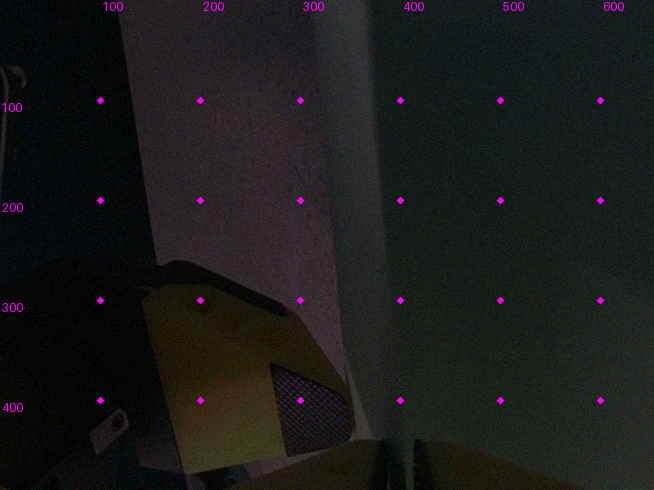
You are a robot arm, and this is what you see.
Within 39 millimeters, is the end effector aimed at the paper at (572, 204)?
No.
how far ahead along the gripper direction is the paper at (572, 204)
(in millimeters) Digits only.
48
